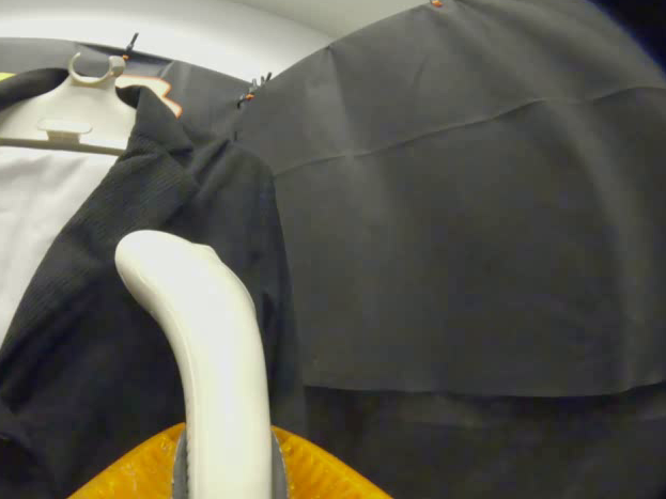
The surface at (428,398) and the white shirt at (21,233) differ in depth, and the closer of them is the white shirt at (21,233).
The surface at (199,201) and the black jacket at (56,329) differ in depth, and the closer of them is the black jacket at (56,329).
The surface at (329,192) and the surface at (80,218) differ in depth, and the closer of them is the surface at (80,218).
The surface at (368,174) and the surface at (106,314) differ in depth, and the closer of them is the surface at (106,314).
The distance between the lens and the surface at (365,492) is 3 inches.
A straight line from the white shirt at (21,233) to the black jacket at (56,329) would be 3 inches long.
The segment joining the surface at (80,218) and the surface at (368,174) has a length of 16 inches.
